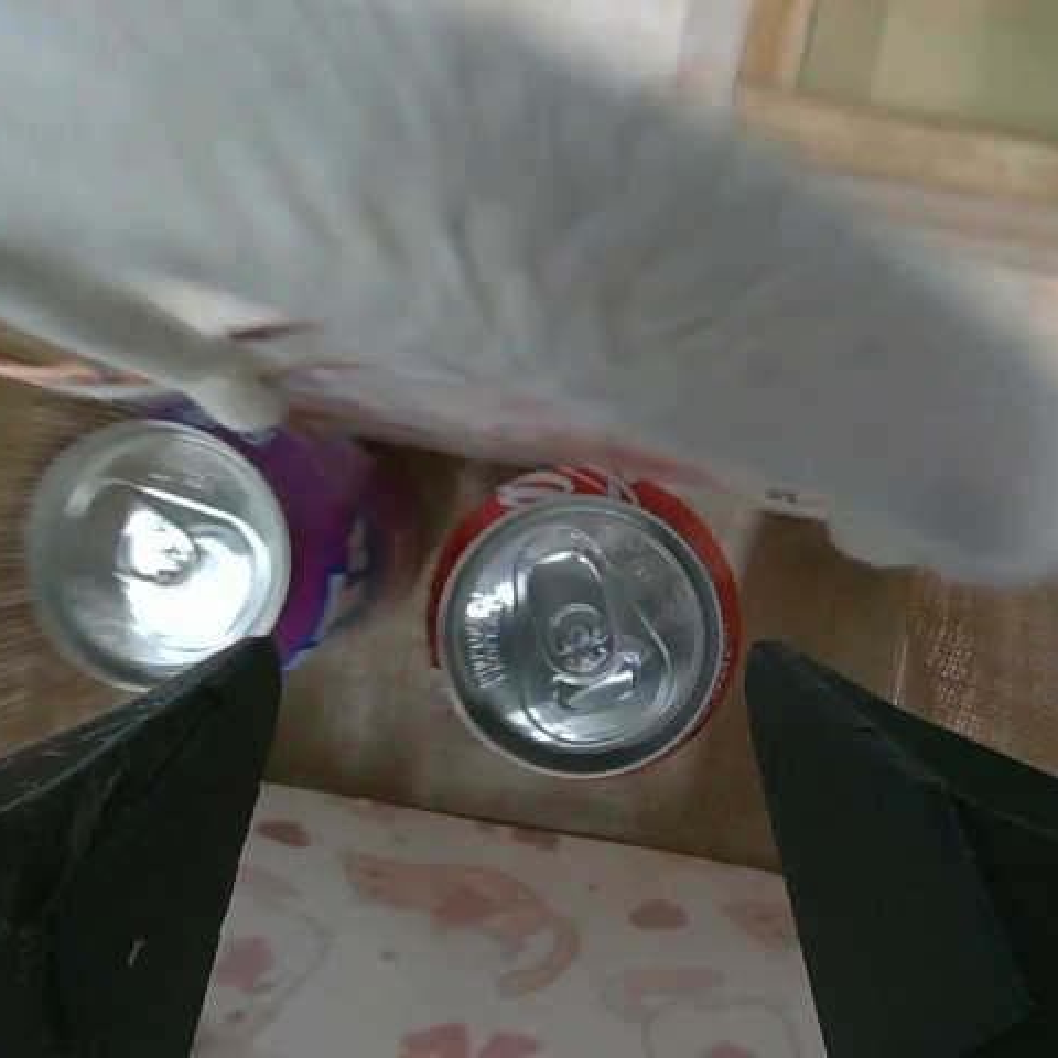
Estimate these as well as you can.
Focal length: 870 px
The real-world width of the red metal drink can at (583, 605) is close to 60 millimetres.
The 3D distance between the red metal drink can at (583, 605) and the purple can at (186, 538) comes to 79 millimetres.
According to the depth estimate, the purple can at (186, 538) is 169 millimetres from the camera.
